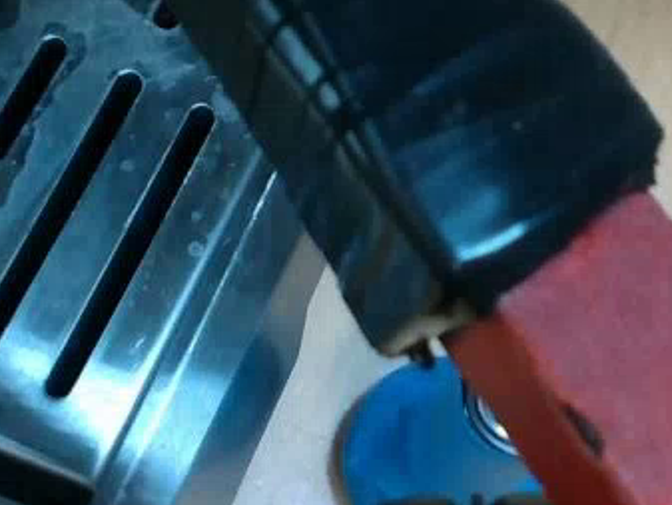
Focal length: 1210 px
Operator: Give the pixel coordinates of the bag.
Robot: not in this picture
